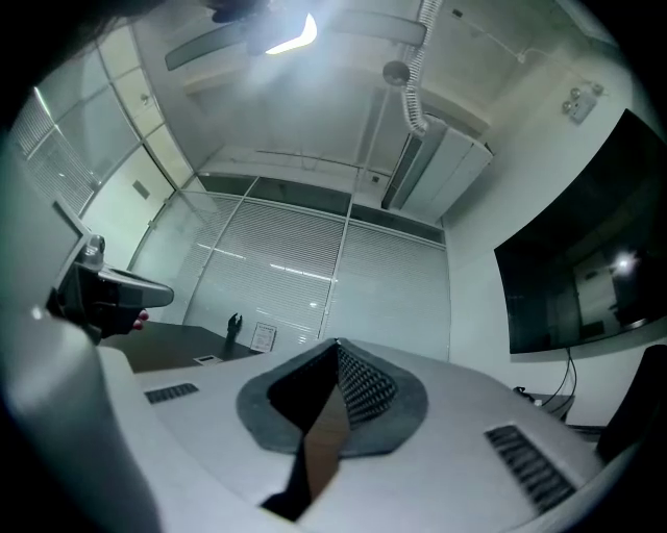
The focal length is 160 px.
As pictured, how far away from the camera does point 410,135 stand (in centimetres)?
114.5

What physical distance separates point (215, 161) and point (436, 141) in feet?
10.255

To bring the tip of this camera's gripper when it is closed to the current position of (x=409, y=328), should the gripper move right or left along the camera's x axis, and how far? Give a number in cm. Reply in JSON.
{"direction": "right", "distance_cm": 69.3}

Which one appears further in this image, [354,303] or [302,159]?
[302,159]

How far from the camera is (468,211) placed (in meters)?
1.466

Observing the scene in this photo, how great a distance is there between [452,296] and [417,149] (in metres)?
1.520

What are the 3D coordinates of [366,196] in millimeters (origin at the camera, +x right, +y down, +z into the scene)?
(406, -840, 1940)

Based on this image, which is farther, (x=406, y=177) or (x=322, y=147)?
(x=322, y=147)

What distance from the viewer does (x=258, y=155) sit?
2112mm

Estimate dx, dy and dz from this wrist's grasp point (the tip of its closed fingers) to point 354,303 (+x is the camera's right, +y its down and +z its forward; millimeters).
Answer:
(185, 330, 1271)

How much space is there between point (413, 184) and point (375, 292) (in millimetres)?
1236

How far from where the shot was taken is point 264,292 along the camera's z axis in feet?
4.372

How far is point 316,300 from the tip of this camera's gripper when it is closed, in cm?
129.9

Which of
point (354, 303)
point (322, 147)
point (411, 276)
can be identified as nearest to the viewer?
point (354, 303)

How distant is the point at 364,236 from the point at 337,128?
153.0 centimetres

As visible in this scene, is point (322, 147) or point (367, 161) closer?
point (367, 161)

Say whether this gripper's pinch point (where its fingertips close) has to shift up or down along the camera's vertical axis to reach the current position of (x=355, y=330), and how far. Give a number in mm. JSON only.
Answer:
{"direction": "down", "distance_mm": 548}

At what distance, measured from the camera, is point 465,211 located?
151.7 cm

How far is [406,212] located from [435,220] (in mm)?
394

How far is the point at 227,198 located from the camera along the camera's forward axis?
171.0 centimetres

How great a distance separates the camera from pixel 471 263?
1290 mm

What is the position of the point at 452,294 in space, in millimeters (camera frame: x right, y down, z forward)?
(1270, 360, 1451)

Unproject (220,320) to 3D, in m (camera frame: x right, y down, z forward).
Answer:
(-1.022, 0.530, 1.176)

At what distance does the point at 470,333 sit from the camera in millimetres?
1063

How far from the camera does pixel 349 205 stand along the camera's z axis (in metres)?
1.815

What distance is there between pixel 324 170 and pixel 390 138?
3.252 ft

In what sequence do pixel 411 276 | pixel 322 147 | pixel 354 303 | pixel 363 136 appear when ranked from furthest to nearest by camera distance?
pixel 322 147, pixel 363 136, pixel 411 276, pixel 354 303
